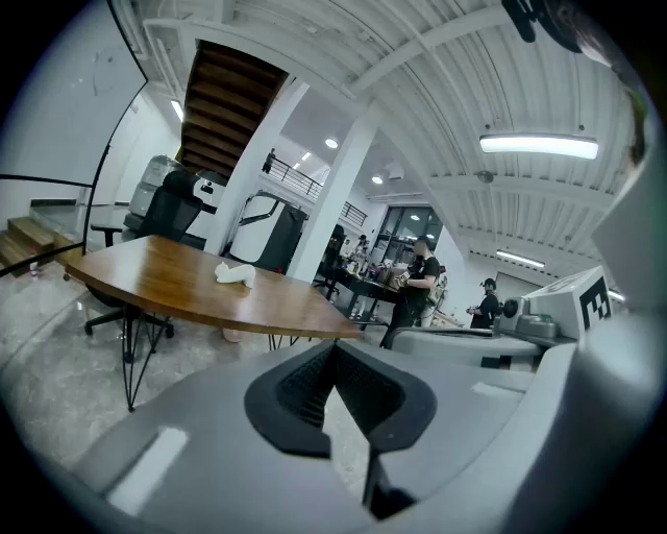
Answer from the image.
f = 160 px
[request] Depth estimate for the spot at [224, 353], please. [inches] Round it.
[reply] 39 inches, roughly.
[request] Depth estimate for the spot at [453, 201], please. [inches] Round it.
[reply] 105 inches, roughly.
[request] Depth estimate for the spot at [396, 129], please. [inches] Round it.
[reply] 65 inches, roughly.
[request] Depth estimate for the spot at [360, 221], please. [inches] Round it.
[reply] 298 inches, roughly.
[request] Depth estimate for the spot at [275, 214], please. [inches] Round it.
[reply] 66 inches, roughly.
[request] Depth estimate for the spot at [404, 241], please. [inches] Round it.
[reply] 281 inches, roughly.
